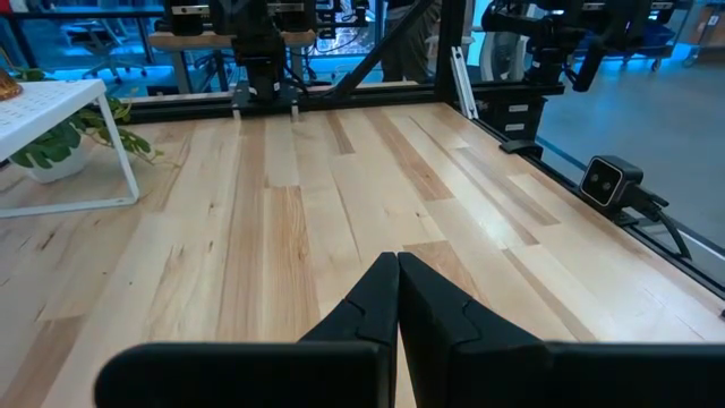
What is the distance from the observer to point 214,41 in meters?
0.56

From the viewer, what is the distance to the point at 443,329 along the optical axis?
0.06 m

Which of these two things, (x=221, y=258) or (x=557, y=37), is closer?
(x=221, y=258)

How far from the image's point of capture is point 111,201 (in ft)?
1.51

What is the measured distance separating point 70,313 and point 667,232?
1.906ft

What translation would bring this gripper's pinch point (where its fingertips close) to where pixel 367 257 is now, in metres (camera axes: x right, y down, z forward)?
(-0.007, 0.030, 0.259)

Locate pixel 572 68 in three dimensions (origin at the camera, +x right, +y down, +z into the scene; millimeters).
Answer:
(470, -317, 823)

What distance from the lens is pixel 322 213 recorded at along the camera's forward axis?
17.29 inches

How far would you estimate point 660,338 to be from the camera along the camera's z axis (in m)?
0.28

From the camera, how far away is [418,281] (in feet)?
0.28

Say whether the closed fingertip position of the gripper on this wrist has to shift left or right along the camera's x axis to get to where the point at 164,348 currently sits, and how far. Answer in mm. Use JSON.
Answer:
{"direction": "left", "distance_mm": 29}

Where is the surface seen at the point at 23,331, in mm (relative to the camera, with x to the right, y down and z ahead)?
(-275, 99, 292)

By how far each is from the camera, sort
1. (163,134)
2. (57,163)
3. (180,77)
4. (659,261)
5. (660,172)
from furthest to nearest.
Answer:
(660,172) > (180,77) > (163,134) > (57,163) > (659,261)

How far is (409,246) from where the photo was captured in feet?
1.26

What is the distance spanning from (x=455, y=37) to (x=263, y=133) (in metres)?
0.43

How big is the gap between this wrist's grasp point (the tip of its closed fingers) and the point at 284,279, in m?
0.25

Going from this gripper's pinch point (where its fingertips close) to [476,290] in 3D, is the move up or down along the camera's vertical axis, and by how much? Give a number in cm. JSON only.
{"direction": "down", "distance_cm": 5.4}

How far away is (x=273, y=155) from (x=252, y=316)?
1.091 feet

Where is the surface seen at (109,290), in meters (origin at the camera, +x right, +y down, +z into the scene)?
(-0.232, 0.074, 0.331)

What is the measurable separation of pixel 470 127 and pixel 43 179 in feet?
2.23

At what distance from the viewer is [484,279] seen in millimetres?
342

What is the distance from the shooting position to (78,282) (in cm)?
33.9

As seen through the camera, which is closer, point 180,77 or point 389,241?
point 389,241

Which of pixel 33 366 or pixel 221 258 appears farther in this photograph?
pixel 221 258

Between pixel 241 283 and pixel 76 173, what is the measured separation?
0.38 m

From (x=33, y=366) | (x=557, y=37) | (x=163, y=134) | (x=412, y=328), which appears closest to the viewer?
(x=412, y=328)

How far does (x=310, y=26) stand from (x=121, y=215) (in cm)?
38.9
